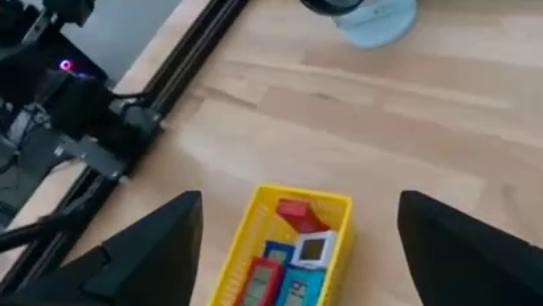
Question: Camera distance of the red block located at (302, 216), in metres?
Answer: 0.429 metres.

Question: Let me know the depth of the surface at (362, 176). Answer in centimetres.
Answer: 48.2 centimetres.

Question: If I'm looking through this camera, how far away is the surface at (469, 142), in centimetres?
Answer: 44.3 centimetres.

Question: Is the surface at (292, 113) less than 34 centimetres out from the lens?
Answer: No.

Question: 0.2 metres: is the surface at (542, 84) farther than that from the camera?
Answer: Yes.

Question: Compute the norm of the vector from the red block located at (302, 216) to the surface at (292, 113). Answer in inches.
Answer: 7.5 inches.

